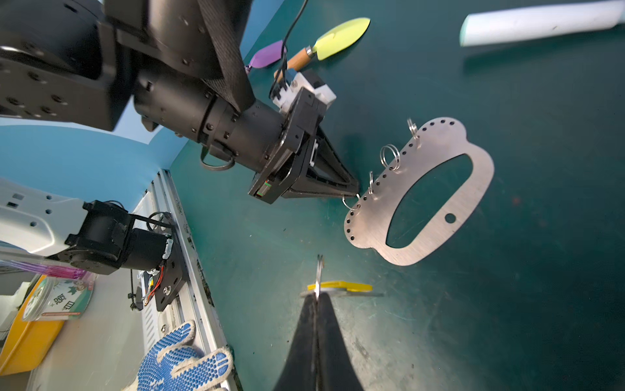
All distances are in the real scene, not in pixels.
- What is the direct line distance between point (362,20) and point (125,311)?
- 659 millimetres.
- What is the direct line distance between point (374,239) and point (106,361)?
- 526 millimetres.
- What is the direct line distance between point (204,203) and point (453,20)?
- 467 millimetres.
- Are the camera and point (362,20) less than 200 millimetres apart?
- Nope.
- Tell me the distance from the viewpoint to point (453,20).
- 263 millimetres.
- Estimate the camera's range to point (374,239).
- 212 millimetres.
